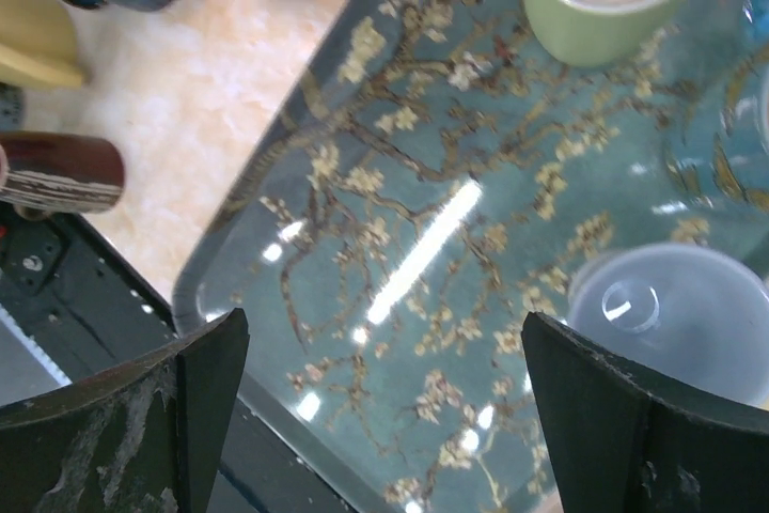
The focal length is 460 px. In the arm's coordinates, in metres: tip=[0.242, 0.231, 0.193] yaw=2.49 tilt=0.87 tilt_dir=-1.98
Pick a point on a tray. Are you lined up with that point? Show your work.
Tray: pixel (452, 170)
Going straight down, the gripper lands at: (456, 281)
Offset right in the picture ≈ -0.003 m
Offset up in the picture ≈ 0.075 m
Picture right, in the arm's axes = (cos(yaw), sin(yaw)) = (cos(2.49), sin(2.49)) = (-0.795, 0.606)
Picture up, in the arm's axes = (-sin(yaw), cos(yaw)) = (-0.606, -0.795)
Move = offset right × picture right + offset up × picture up = -0.003 × (-0.795, 0.606) + 0.075 × (-0.606, -0.795) = (-0.043, -0.061) m
New position = tip + move = (0.242, 0.231) + (-0.043, -0.061) = (0.199, 0.170) m
Length of the move = √((-0.043)² + (-0.061)²) = 0.075 m
Lined up (within 0.02 m)? 0.075 ≥ 0.02, so no
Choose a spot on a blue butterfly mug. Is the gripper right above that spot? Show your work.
Blue butterfly mug: pixel (728, 168)
Going straight down, the gripper lands at: (456, 281)
Offset right in the picture ≈ 0.129 m
Offset up in the picture ≈ 0.059 m
Picture right, in the arm's axes = (cos(yaw), sin(yaw)) = (cos(2.49), sin(2.49)) = (-0.795, 0.606)
Picture up, in the arm's axes = (-sin(yaw), cos(yaw)) = (-0.606, -0.795)
Move = offset right × picture right + offset up × picture up = 0.129 × (-0.795, 0.606) + 0.059 × (-0.606, -0.795) = (-0.138, 0.031) m
New position = tip + move = (0.242, 0.231) + (-0.138, 0.031) = (0.104, 0.262) m
Length of the move = √((-0.138)² + 0.031²) = 0.141 m
Lined up (within 0.02 m)? 0.141 ≥ 0.02, so no
